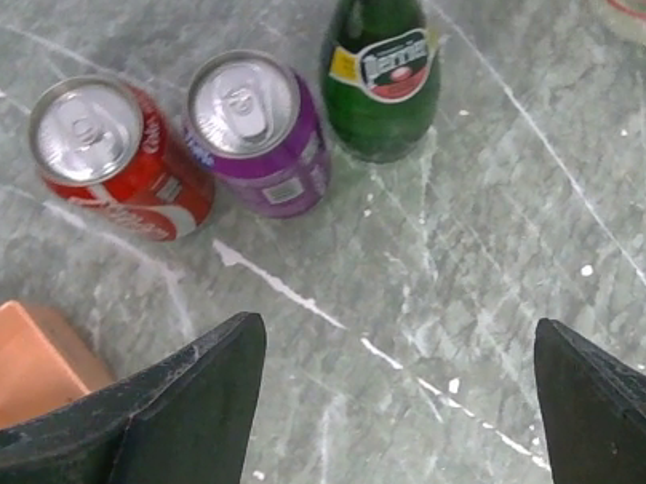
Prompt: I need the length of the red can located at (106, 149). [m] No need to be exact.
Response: I'd say 0.11 meters.

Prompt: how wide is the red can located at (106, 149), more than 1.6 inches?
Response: Yes

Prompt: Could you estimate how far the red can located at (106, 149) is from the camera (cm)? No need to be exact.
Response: Somewhere near 29 centimeters.

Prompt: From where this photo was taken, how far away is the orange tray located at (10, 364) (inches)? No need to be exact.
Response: Around 15 inches.

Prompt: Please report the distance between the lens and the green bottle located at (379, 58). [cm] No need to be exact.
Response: Somewhere near 28 centimeters.

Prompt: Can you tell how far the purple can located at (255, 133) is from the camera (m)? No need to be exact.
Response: 0.29 meters from the camera.

